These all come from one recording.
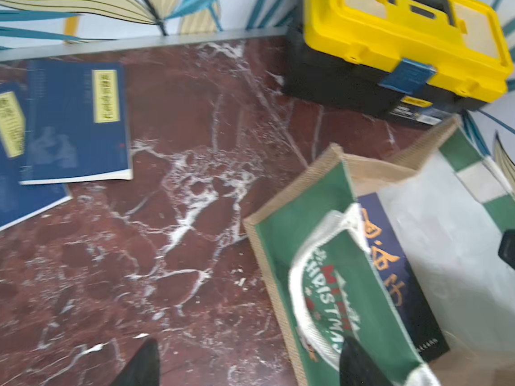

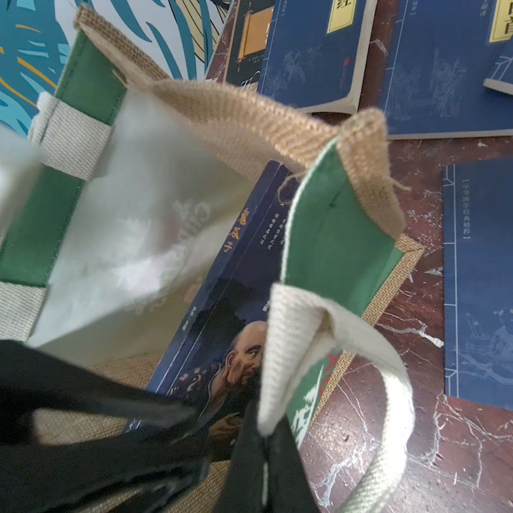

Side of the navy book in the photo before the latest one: left.
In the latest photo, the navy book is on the right.
